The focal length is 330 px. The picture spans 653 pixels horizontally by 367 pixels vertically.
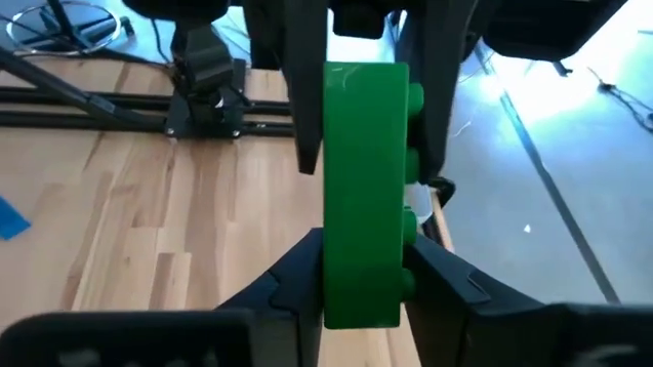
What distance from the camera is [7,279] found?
0.420 metres

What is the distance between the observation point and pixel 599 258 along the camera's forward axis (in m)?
1.664

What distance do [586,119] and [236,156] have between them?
271.8 cm

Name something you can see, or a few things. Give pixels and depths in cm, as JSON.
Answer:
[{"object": "block", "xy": [363, 194], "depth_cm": 8.7}]

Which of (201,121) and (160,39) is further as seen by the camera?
(160,39)

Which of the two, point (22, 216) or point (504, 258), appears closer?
point (22, 216)

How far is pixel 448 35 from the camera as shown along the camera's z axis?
0.326ft

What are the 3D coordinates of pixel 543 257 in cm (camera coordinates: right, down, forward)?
(107.6, 36.8, 161.4)

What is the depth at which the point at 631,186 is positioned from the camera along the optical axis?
2016 millimetres

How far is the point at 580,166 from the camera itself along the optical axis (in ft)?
6.691

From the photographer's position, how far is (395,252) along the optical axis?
0.088m

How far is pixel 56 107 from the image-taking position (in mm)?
566

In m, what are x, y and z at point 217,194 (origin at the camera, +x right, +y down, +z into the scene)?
(-0.174, 0.017, 0.536)

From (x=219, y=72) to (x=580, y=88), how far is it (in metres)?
3.024

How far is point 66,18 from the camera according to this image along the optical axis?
68.2 cm

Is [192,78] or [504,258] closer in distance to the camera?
[192,78]

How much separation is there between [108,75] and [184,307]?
0.479 metres

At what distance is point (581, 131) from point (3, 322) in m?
2.879
